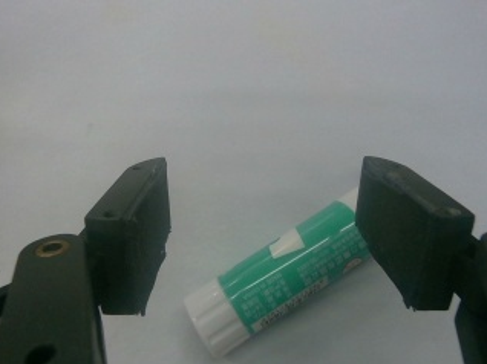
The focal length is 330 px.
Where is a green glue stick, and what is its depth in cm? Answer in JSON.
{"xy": [291, 269], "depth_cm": 12.3}
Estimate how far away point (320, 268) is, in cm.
12.4
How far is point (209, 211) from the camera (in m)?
0.160
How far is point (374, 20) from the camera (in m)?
0.208
